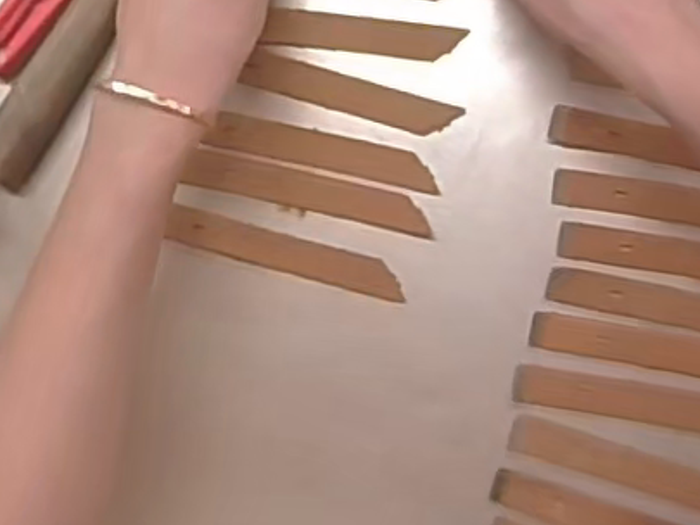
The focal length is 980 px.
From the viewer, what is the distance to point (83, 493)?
0.395 metres

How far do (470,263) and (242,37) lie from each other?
0.143 meters

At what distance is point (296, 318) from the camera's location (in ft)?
1.498

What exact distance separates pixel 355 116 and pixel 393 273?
74 millimetres

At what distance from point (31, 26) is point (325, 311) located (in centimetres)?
19.1

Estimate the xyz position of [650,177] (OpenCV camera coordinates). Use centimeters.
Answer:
(13.6, -3.9, 42.7)

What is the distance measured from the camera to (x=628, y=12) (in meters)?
0.345

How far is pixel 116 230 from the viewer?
0.380 m

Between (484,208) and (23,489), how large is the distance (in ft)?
0.700

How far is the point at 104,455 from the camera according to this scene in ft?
1.318

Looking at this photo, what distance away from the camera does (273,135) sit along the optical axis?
17.73 inches

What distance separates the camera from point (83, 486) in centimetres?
39.5

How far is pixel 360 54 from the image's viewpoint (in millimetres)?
450

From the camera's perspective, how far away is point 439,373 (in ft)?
1.469

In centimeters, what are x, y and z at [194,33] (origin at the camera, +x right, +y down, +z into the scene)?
(-5.9, -9.1, 38.3)

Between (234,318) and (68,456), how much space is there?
0.099 metres

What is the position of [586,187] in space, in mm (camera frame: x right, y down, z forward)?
(108, -35, 434)
